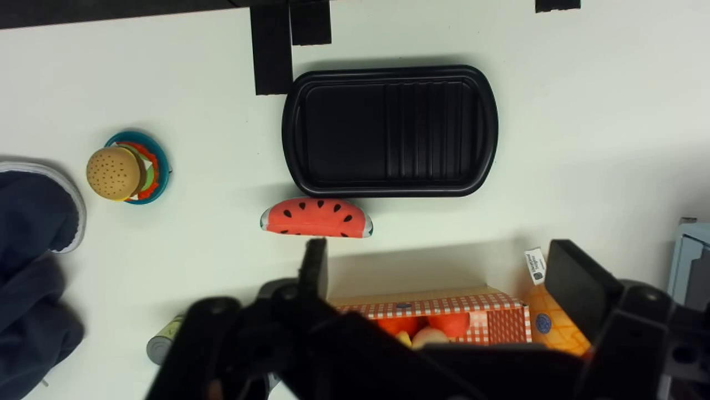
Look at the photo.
The distance from the camera to pixel (184, 353) is 9.2 cm.
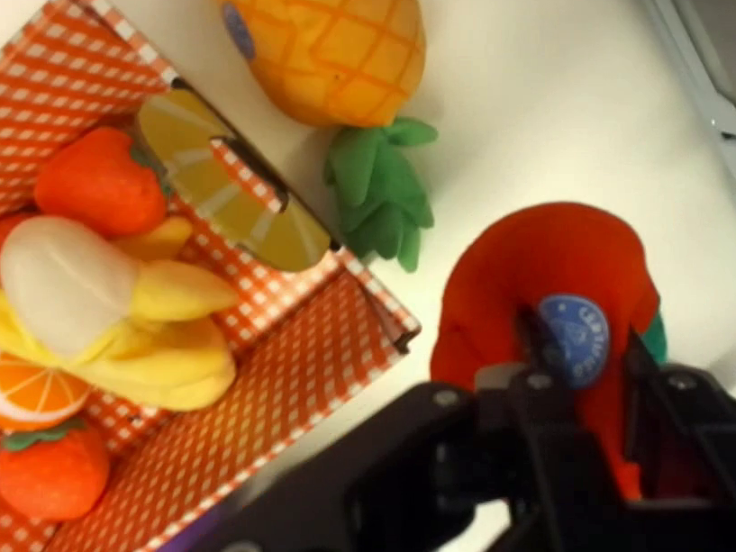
The distance from the camera to pixel (556, 551) is 7.5 cm.
